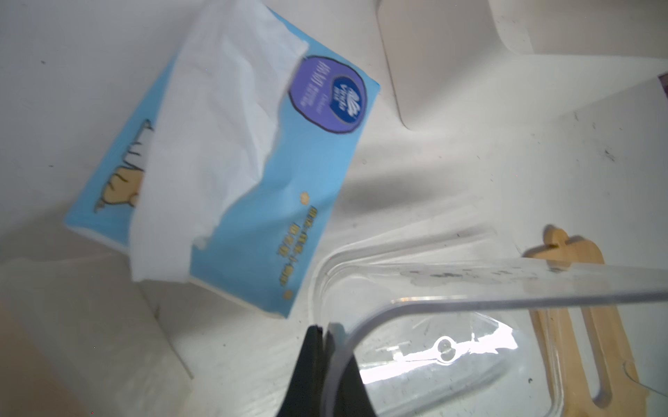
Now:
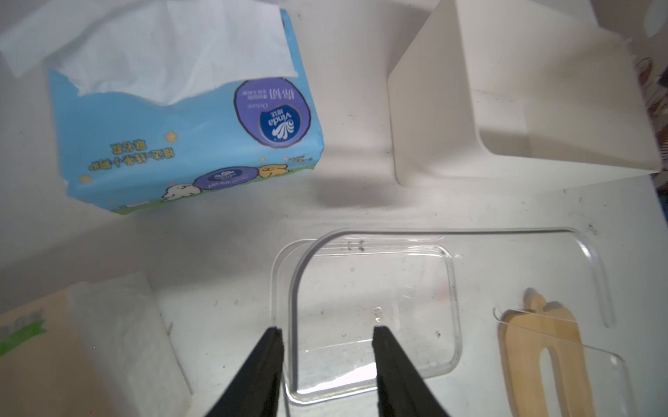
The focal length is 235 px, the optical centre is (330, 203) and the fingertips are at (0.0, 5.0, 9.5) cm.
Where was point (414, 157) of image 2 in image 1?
[420, 89]
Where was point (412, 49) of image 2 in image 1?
out of view
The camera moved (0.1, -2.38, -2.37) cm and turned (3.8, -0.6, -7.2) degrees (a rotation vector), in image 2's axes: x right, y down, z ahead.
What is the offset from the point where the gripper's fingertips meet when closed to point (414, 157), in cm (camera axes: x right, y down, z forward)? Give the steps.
In image 1: (420, 89)
Lens distortion: small
With the camera's turn undone = (420, 89) rotated by (-3.8, 0.6, 7.2) degrees = (433, 119)
Shift in y = 119 - 157 = -38 px
Pixels from centre = 119 - 203 = -84 px
Depth = (focal length * move down - pixels from centre * move ahead) / shift = (235 * (-2.38) - (-84) * (-2.37)) / (-38) = (-559.3 - 199.08) / (-38) = -758.38 / (-38) = 20.0 cm
Right of the camera: about 7.2 cm
Down from the camera: about -3.7 cm
Offset = (right, down, depth) - fingertips = (7.2, -3.7, 20.0) - (0.0, 5.0, 9.5) = (7.2, -8.7, 10.5) cm
Between the fingers? no
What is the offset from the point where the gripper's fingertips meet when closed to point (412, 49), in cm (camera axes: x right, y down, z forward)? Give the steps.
In image 1: out of view, so can't triangulate
Depth by eye: about 20.5 cm
Right of the camera: about 7.2 cm
Down from the camera: about -12.7 cm
Offset = (right, down, depth) - fingertips = (7.2, -12.7, 20.5) - (0.0, 5.0, 9.5) = (7.2, -17.7, 11.0) cm
Between the fingers? no
